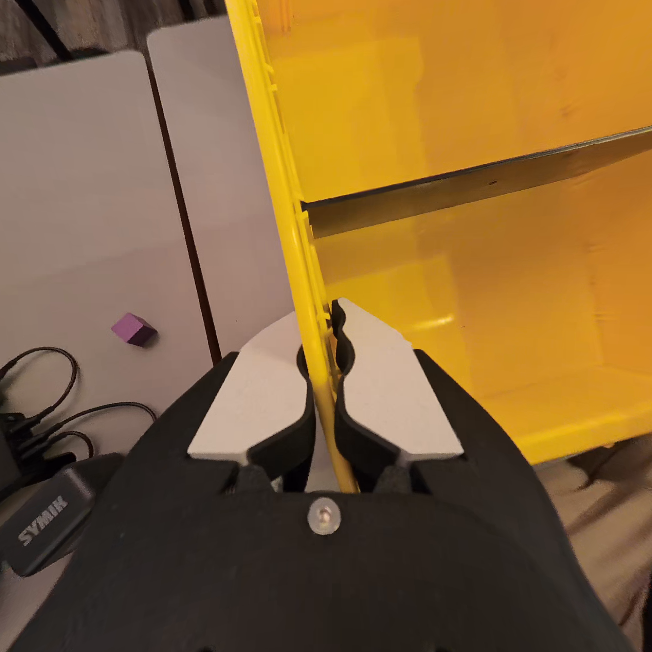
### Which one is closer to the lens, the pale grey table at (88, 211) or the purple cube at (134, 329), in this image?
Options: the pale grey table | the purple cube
the purple cube

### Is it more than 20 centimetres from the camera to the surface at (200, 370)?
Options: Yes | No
Yes

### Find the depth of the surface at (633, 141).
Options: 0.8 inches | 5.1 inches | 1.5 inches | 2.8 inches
5.1 inches

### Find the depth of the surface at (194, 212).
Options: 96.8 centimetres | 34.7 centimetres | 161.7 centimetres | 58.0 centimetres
34.7 centimetres

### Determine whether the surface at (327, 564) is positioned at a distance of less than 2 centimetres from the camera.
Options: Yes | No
No

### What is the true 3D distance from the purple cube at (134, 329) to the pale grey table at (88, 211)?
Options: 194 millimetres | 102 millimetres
194 millimetres

